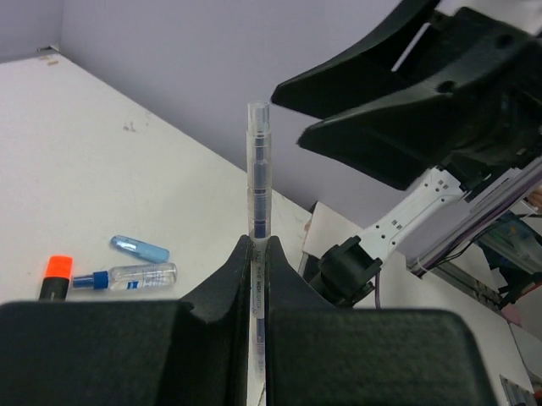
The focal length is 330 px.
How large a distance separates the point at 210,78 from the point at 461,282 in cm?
85.8

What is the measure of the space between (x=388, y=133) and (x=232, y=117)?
0.626 meters

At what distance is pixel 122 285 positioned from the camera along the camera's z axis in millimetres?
428

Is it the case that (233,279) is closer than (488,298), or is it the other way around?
(233,279)

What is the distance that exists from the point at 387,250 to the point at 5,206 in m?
0.544

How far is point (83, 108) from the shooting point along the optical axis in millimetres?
655

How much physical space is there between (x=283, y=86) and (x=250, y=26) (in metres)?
0.540

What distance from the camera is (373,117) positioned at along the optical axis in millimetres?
177

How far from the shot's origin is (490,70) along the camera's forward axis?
0.529ft

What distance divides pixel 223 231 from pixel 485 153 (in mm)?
454

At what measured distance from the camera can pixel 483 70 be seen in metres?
0.163

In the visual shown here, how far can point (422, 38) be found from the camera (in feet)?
0.712

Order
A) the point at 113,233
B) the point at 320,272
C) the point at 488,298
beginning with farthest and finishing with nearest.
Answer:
the point at 488,298
the point at 320,272
the point at 113,233

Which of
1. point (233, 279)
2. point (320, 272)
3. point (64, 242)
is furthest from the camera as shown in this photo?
point (320, 272)

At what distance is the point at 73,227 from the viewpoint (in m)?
0.469

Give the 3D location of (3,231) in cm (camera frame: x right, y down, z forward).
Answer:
(-35.0, 3.3, 41.9)

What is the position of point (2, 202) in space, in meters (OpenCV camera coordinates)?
(-0.374, -0.004, 0.445)

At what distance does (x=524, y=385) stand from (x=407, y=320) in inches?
38.28

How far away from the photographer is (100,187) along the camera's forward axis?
21.35 inches

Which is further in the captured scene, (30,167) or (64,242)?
(30,167)

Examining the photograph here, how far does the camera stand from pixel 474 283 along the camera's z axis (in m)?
0.956

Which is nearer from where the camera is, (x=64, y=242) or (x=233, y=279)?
(x=233, y=279)

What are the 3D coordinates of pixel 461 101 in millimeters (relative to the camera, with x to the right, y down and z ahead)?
(98, -55, 173)
